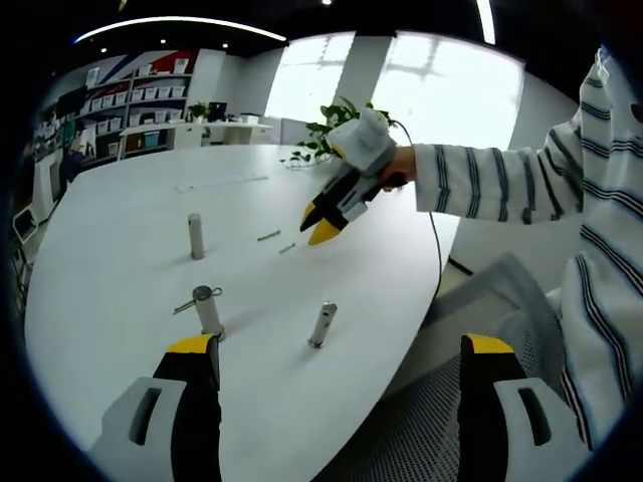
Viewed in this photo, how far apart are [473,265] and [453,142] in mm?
1431

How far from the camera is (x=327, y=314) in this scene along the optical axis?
0.186m

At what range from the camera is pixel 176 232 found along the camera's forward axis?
293 mm

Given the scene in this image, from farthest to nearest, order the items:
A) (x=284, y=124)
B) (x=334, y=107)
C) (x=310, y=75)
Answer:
(x=310, y=75)
(x=284, y=124)
(x=334, y=107)

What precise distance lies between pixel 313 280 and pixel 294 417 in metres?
0.193

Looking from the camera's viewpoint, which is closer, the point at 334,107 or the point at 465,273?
the point at 334,107

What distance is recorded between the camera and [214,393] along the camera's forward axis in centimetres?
6.0

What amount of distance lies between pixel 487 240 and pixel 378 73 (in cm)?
248.8

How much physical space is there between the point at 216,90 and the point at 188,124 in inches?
122.32

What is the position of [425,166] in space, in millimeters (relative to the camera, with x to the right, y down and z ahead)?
(121, -106, 254)

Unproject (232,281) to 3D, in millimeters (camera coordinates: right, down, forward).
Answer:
(-136, 49, 254)

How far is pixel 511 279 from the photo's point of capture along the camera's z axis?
21.1 cm

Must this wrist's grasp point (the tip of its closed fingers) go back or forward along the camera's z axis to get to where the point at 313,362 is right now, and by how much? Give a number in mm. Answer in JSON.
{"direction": "forward", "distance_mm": 81}

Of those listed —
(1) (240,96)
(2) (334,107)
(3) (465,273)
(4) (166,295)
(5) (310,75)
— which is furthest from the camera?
(1) (240,96)

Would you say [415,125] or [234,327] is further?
[415,125]

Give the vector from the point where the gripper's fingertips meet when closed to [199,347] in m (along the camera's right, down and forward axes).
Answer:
(-0.067, -0.010, -0.040)

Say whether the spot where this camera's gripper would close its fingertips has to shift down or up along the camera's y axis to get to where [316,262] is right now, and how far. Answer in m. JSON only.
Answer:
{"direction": "up", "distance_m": 0.030}

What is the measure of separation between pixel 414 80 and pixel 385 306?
2.812m

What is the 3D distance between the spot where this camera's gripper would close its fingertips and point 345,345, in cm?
12.3

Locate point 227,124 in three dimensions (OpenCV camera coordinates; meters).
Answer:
(-1.612, -1.808, 2.491)

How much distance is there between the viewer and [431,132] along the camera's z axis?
6.688 ft

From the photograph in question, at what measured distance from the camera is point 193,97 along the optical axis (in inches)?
131.53

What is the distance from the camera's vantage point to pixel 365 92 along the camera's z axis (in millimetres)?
2292

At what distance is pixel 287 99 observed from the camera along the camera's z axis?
3232mm

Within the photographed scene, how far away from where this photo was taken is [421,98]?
1.954m

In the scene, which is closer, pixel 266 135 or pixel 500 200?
pixel 500 200

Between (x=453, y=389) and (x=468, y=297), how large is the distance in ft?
0.521
